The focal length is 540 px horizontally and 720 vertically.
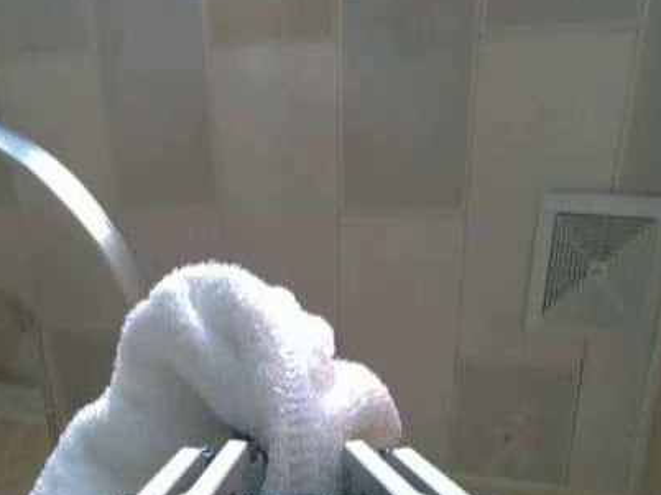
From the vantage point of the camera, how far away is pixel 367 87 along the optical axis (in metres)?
1.298

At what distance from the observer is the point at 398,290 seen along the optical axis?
4.669ft

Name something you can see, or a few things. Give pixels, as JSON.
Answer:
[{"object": "white towel", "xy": [224, 334]}, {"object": "curved metal rail", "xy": [51, 171]}]

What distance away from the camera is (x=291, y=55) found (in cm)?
129.7

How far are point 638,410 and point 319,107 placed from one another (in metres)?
0.971

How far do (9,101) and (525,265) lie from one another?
1428 millimetres

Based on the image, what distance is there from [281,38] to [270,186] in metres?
0.280

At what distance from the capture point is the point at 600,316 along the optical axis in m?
1.372

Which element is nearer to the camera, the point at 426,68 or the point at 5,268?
the point at 426,68

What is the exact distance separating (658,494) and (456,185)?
0.737m

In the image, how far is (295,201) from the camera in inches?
54.91

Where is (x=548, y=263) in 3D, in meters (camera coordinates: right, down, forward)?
(0.514, 0.030, 1.356)

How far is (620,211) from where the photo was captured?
1302 mm

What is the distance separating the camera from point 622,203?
51.01 inches

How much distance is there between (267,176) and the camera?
4.545 feet

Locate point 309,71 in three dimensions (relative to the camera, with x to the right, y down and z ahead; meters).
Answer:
(-0.054, -0.320, 1.304)
